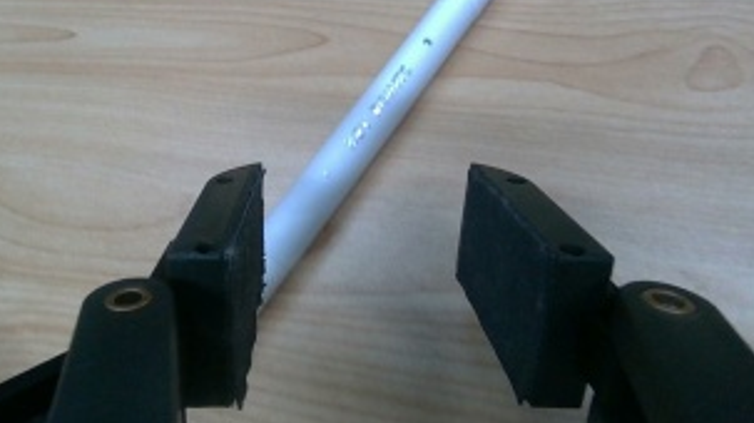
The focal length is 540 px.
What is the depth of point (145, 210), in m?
0.158
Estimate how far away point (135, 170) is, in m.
0.165
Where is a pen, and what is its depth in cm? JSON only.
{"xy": [389, 95], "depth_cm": 14.2}
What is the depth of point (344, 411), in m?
0.121
